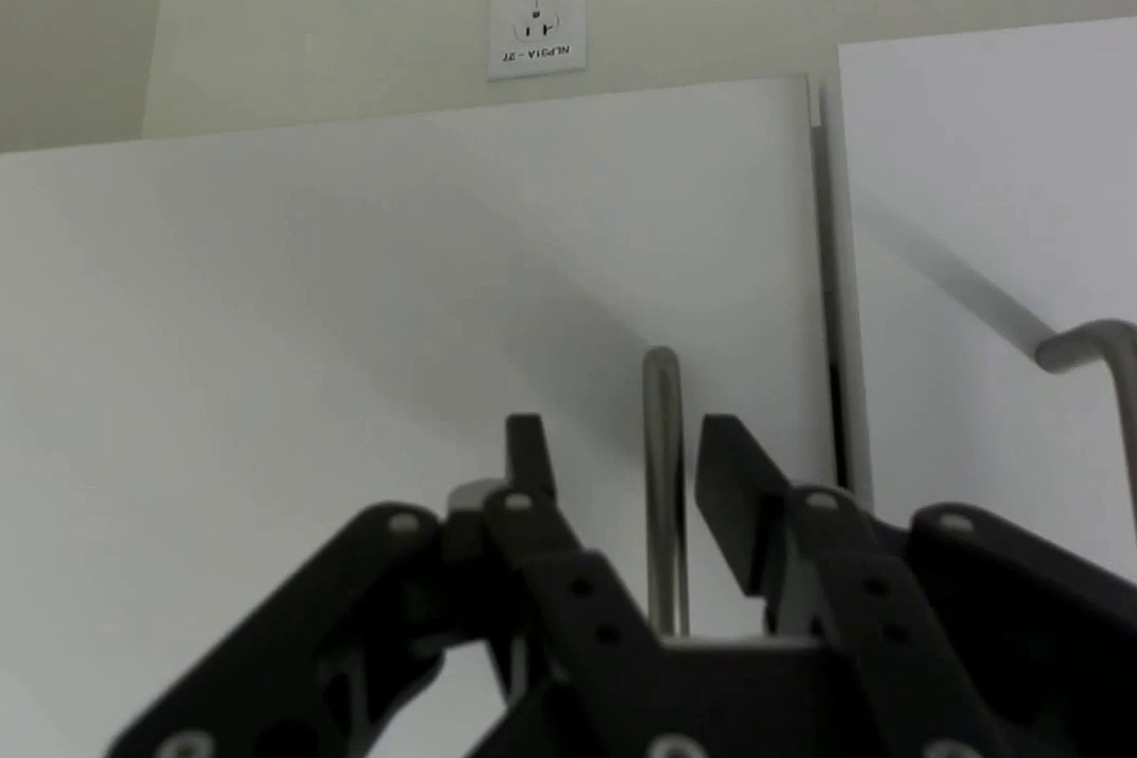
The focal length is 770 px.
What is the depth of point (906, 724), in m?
0.073
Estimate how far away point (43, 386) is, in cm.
22.4
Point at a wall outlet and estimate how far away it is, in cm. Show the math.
Location: (522, 35)
Endpoints: (490, 40), (585, 40)
Size in the image = 585 - 490 = 95 px
Physical size: about 7.3 cm
Distance from the camera = focal length * physical size / size in the image = 770 * 7.3 / 95 = 59.2 cm
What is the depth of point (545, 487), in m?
0.134
